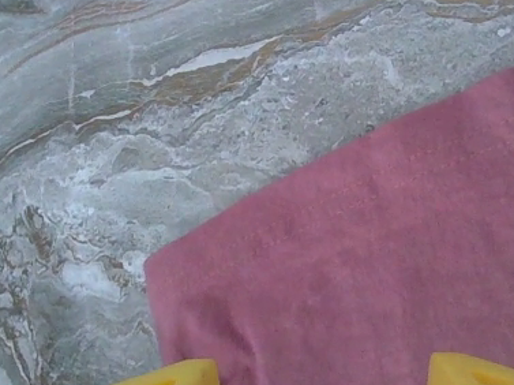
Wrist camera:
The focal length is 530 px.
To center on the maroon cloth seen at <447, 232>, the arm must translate right.
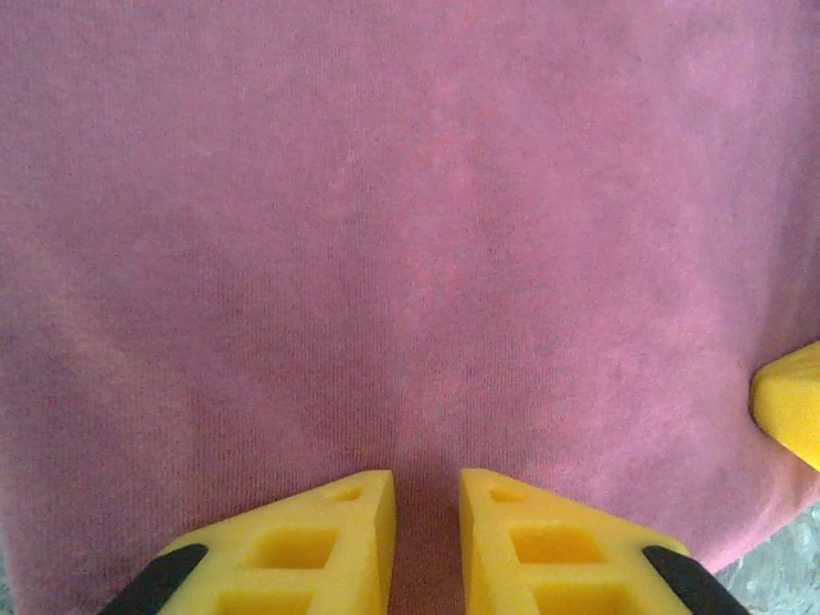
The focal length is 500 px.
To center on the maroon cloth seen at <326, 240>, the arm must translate left.
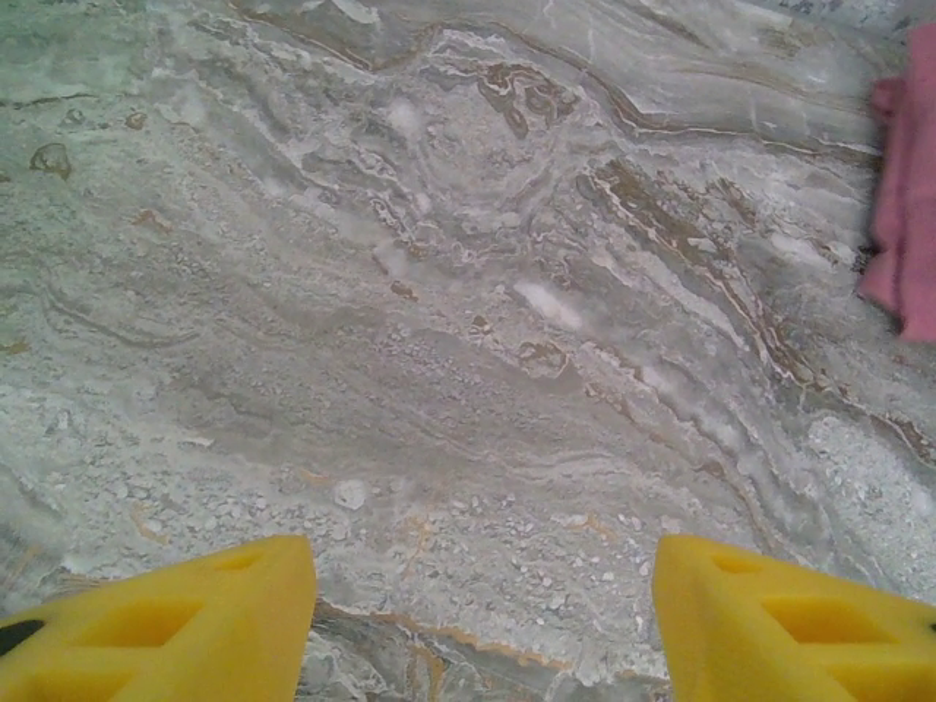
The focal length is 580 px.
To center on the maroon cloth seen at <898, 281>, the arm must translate right.
